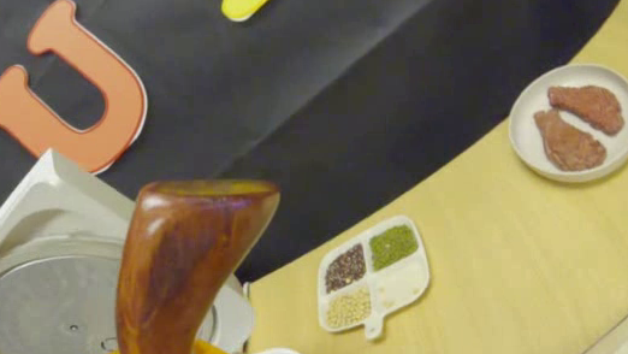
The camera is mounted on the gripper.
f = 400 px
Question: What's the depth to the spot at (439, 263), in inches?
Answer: about 18.4 in

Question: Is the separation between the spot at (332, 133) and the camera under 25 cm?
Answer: no

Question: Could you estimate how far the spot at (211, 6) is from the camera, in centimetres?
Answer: about 51.2 cm

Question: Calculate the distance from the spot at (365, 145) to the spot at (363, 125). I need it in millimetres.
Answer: about 35 mm

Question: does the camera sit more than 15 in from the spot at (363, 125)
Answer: yes

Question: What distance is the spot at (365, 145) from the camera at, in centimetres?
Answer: about 62.3 cm

